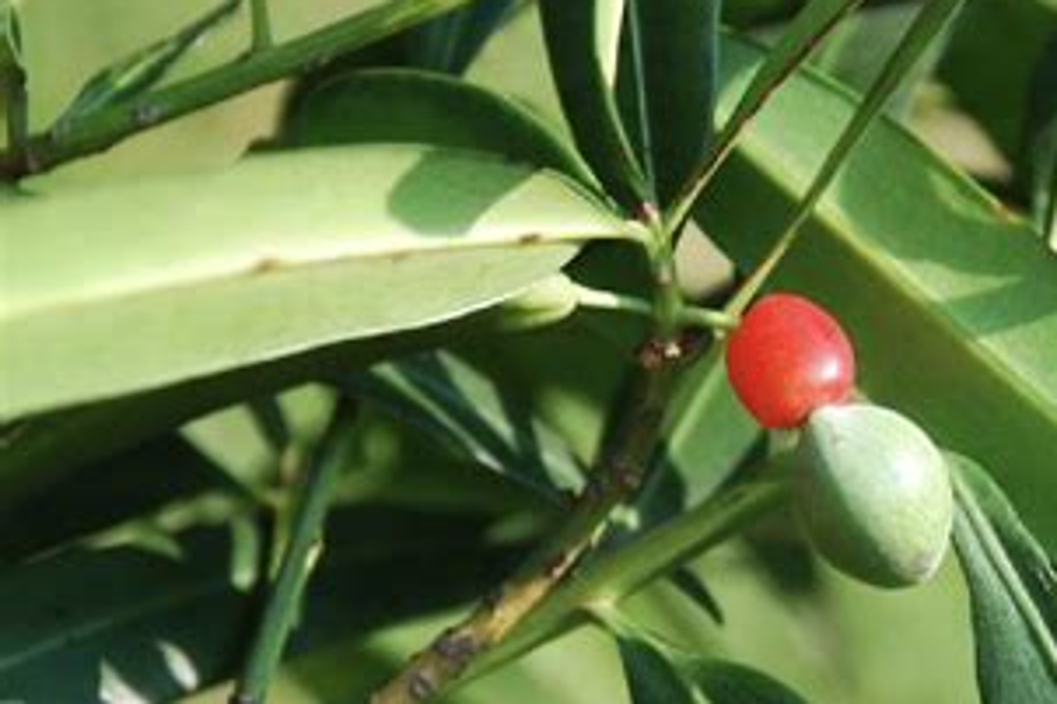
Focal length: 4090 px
In camera coordinates, the green fruit at [873, 495] has a depth of 201 mm.
Relative to the camera, the red fruit at [789, 359] sits at a depth of 207 mm.
In camera coordinates, the narrow lance-shaped leaf at [425, 117] has a depth of 233 mm.
The distance of the green fruit at [873, 495] from the red fruit at [789, 359] is about 10 mm.
In this image, the depth of the spot at pixel [666, 688] is roughly 236 mm.
Along the camera's viewing axis, the spot at pixel [19, 695] is 247 mm out.
From the lens, the spot at pixel [600, 96] is about 217 mm away.
